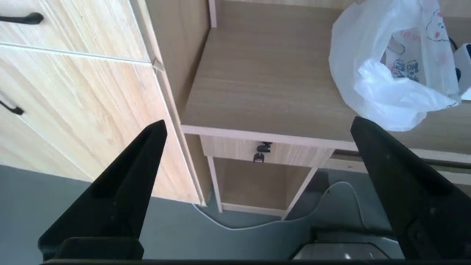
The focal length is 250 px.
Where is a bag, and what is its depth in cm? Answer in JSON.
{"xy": [391, 62], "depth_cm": 56.0}
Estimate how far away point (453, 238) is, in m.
0.071
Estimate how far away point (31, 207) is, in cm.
111.2
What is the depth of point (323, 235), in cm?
103.6
